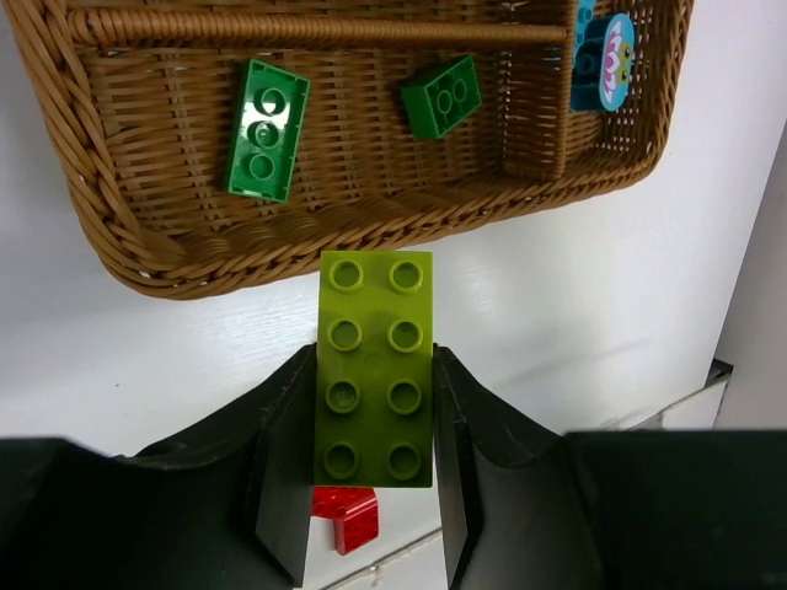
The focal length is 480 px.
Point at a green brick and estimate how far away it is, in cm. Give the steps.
Location: (373, 417)
Endpoints: (372, 486), (377, 253)
Span in the image = √((377 − 372)² + (486 − 253)²) = 233 px
Real span ≈ 6.3 cm
Depth = focal length × real span ÷ span in the image = 480 × 6.3 ÷ 233 = 13.0 cm
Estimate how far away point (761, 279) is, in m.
0.730
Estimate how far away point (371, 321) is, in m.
0.133
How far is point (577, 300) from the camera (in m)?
0.482
